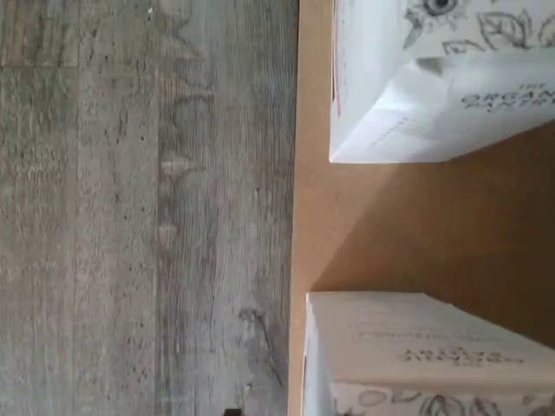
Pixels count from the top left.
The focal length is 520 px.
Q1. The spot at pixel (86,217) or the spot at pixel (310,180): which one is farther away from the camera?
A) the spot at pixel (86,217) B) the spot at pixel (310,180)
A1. A)

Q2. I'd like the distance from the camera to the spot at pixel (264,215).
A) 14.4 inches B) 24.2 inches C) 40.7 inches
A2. A)

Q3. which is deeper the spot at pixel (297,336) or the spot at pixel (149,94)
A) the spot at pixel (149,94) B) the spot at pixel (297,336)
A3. A)

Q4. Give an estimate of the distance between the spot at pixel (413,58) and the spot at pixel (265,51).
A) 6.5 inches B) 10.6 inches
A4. B)

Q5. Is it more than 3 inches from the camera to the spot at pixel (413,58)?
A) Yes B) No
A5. A)

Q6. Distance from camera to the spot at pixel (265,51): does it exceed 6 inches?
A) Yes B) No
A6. A)

